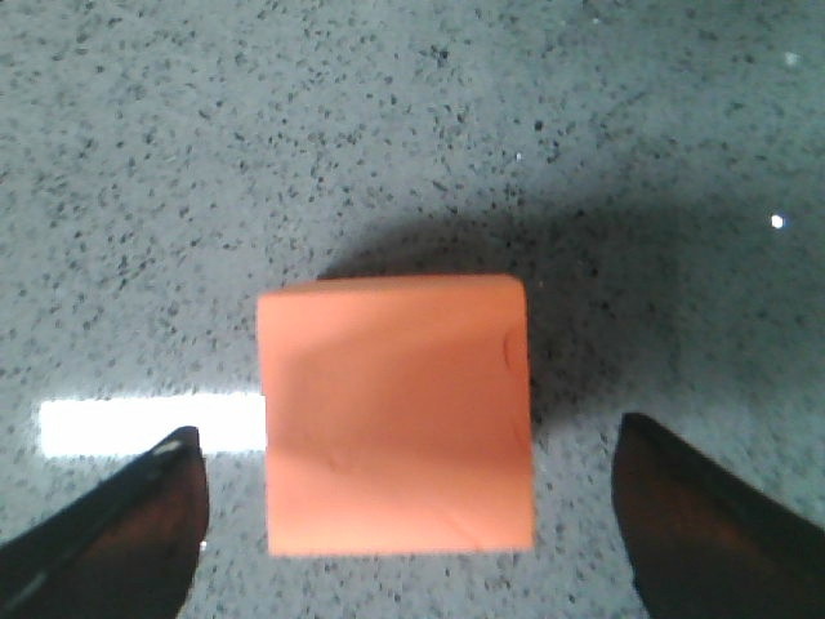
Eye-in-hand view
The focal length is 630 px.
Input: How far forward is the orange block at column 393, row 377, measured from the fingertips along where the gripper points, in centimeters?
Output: The gripper's remaining advance to be level with the orange block at column 393, row 377 is 3.2 centimeters.
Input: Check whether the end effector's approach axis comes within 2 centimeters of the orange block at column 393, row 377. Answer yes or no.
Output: yes
